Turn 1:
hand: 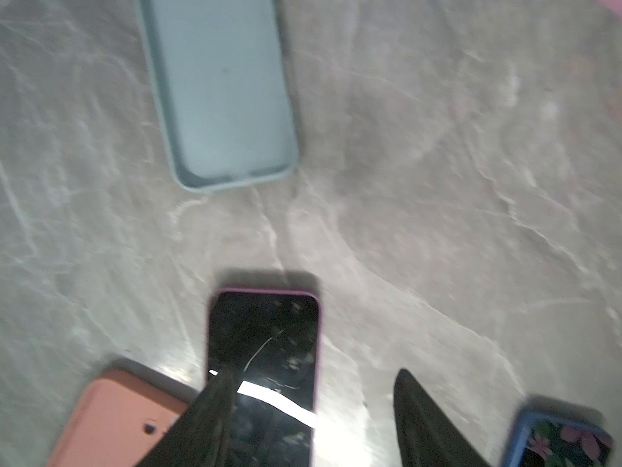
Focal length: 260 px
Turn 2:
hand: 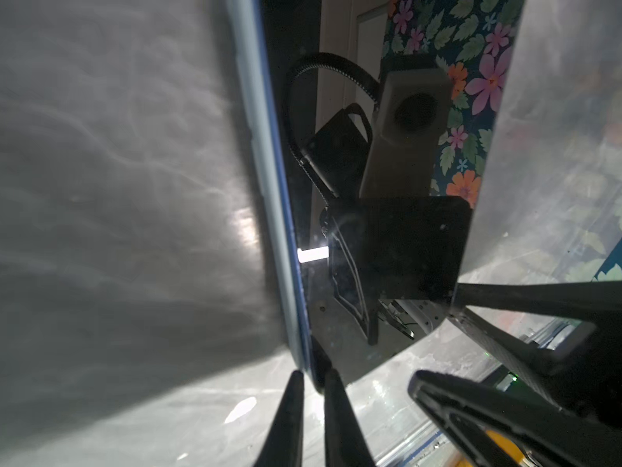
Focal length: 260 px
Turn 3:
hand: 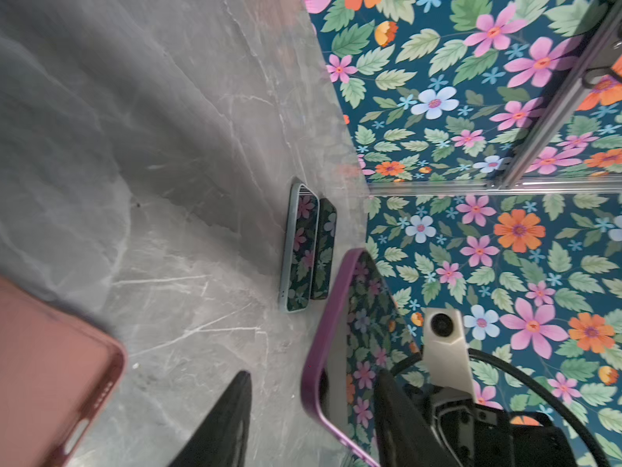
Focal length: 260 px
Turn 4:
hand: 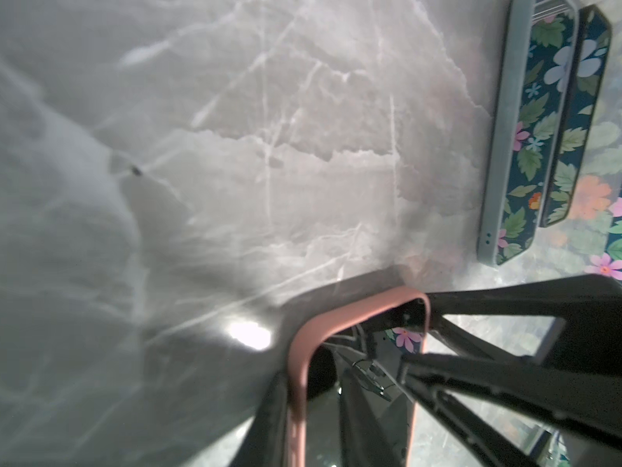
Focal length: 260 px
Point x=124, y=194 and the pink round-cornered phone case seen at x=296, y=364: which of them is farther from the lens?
pink round-cornered phone case seen at x=296, y=364
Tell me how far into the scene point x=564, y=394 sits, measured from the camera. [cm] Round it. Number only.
7
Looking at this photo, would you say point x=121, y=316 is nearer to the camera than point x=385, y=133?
Yes
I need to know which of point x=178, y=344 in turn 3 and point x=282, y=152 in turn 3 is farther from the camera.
point x=282, y=152 in turn 3
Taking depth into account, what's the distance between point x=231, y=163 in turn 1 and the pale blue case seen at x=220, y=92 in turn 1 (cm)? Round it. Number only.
4
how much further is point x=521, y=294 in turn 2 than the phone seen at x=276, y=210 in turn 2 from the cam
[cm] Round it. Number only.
5
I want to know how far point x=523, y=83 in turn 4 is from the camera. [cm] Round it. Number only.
14
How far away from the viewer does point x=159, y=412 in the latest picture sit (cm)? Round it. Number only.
7
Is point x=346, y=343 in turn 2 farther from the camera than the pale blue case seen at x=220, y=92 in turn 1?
No
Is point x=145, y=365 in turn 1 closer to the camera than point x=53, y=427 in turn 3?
No
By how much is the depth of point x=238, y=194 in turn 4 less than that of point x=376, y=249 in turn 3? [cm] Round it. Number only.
79
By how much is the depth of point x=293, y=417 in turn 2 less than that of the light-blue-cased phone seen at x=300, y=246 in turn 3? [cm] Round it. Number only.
26
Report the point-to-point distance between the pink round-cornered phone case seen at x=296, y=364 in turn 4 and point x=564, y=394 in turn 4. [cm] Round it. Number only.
8
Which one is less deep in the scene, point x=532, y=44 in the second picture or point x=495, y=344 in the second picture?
point x=532, y=44 in the second picture
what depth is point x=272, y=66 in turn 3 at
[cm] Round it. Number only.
27
